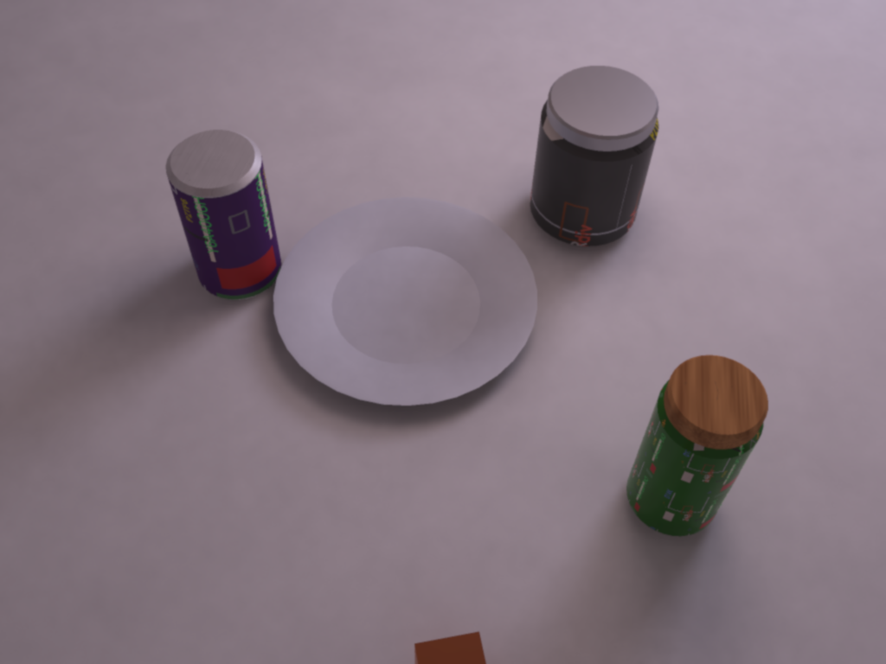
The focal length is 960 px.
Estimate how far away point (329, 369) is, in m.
0.69
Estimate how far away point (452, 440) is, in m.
0.67
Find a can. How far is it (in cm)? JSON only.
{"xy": [226, 213], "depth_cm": 66.1}
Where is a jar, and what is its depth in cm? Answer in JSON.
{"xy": [696, 443], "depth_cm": 54.2}
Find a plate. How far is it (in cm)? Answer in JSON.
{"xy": [405, 301], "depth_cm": 74.1}
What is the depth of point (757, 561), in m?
0.62
